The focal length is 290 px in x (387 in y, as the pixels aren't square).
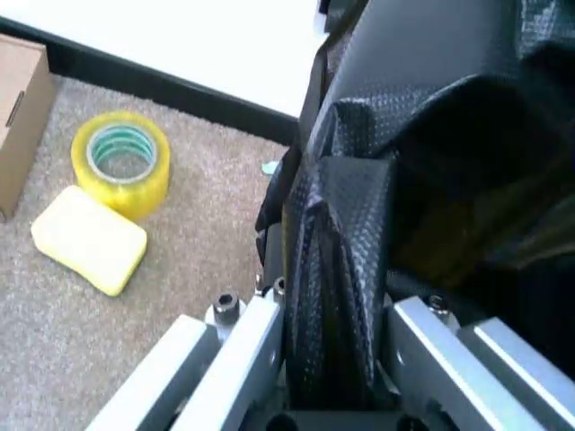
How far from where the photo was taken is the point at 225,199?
47.0cm

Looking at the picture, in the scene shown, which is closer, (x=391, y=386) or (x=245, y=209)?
(x=391, y=386)

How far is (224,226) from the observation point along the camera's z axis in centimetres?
44.8

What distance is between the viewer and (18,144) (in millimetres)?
350

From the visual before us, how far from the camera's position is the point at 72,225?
34.1 cm

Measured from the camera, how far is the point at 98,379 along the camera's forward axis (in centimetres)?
30.1

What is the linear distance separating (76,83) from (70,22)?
2.87 inches

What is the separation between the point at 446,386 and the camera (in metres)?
0.066

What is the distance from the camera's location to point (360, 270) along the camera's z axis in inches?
3.17

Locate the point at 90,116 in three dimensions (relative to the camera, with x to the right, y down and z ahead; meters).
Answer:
(-0.305, -0.118, 0.448)

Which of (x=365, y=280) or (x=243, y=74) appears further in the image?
(x=243, y=74)

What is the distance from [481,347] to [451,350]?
12 millimetres

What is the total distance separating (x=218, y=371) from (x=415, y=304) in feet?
0.186

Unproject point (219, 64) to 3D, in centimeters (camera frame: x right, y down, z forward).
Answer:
(-10.8, -18.6, 47.0)

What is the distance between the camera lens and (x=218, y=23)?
1.410 feet

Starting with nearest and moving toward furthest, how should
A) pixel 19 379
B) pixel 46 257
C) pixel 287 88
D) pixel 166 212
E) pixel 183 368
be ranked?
pixel 183 368 → pixel 19 379 → pixel 46 257 → pixel 166 212 → pixel 287 88

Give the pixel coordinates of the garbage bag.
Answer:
[338,224]

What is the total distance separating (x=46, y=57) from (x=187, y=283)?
317 mm
